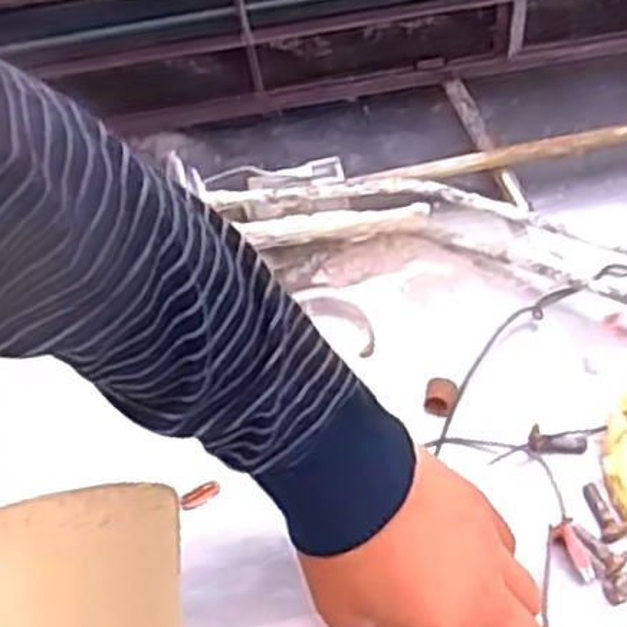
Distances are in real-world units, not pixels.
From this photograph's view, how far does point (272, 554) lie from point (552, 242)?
0.880ft

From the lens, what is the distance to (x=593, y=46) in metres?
0.667

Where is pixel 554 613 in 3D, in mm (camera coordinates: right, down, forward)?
(133, 165, 530)

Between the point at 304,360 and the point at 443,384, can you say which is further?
the point at 443,384

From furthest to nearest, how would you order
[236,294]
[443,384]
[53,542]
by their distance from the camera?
[443,384], [53,542], [236,294]

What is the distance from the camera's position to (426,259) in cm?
63.5

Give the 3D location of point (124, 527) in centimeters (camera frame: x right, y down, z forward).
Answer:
(-7.7, 8.7, 40.5)

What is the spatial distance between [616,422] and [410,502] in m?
0.181

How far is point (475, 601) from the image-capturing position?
439mm

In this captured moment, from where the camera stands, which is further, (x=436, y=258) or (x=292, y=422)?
(x=436, y=258)

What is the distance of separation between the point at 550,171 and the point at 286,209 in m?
0.195

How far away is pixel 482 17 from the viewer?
632mm

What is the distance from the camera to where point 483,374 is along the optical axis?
0.591 m

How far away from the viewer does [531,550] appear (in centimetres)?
53.5

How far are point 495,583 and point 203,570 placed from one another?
0.174 meters

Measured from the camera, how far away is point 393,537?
1.446 ft

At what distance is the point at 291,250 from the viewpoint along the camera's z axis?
643 millimetres

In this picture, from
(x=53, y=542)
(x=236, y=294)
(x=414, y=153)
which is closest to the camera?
(x=236, y=294)

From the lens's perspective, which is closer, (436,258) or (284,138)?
(436,258)

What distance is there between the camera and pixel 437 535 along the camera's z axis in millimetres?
449

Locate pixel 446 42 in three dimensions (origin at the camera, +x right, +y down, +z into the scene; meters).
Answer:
(0.092, -0.188, 0.652)

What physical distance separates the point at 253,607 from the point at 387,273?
8.98 inches

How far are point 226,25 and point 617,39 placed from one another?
27.6 cm
